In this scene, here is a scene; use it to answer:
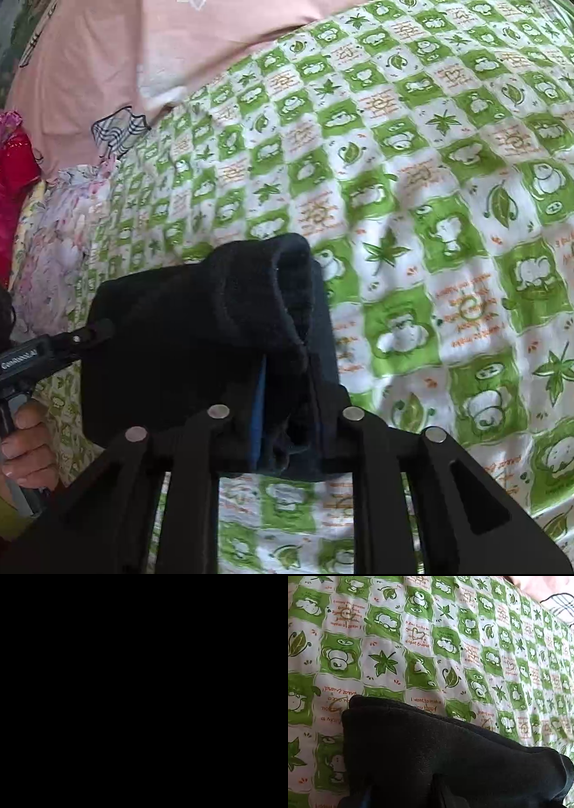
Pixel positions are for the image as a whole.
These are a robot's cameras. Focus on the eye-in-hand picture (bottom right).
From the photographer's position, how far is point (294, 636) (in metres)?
0.154

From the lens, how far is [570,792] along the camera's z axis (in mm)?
285

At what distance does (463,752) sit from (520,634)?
0.311 meters

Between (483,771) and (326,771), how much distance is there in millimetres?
116

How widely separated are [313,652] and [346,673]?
0.036 meters

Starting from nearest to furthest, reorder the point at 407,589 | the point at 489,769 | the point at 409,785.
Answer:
the point at 409,785, the point at 489,769, the point at 407,589

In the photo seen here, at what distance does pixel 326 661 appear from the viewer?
0.540 ft

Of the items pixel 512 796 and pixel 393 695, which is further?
pixel 393 695

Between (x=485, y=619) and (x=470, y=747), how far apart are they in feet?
0.772

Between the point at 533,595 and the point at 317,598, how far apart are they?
447 millimetres

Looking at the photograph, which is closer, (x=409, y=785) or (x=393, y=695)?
(x=409, y=785)

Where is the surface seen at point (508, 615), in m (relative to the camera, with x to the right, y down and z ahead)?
(0.143, -0.143, 0.347)

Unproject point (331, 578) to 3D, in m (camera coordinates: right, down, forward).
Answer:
(-0.106, -0.135, 0.194)

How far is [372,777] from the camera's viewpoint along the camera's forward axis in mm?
105

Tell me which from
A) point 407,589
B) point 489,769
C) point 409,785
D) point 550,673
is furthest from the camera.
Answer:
point 550,673

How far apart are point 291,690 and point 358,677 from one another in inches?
2.35

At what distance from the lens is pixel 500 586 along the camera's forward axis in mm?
346

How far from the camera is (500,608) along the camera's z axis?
1.097 feet

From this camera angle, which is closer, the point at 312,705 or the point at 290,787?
the point at 290,787

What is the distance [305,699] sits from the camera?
0.146 metres

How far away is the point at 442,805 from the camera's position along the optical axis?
85 millimetres

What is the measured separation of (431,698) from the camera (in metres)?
0.206

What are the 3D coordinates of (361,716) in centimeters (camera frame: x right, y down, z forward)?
(-4.1, 1.4, 11.9)
